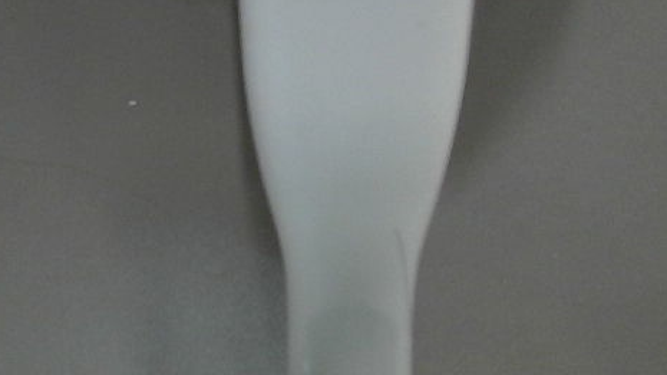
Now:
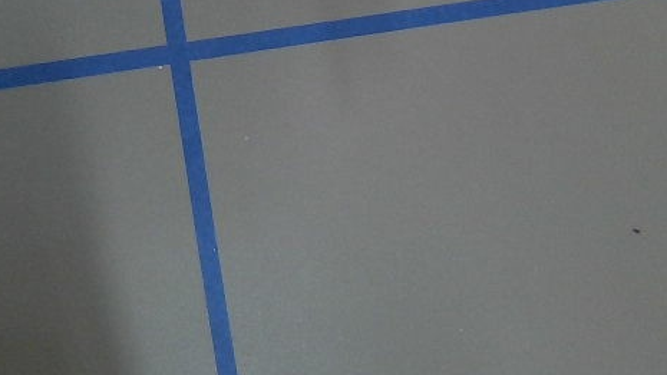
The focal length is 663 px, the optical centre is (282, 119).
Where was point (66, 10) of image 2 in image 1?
out of view
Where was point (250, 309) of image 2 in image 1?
out of view
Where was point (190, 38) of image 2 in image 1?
out of view
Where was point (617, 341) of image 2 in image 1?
out of view
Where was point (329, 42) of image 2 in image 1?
out of view
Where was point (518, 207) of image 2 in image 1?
out of view
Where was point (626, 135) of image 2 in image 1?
out of view
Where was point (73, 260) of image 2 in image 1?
out of view
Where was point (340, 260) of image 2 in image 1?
out of view
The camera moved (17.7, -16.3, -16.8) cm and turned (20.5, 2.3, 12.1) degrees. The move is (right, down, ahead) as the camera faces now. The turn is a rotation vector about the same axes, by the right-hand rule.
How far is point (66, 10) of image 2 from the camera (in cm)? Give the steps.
In image 1: out of view, so can't triangulate
Depth ~ 33.2 cm
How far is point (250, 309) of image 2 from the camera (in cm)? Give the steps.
In image 1: out of view, so can't triangulate
Depth ~ 34.9 cm
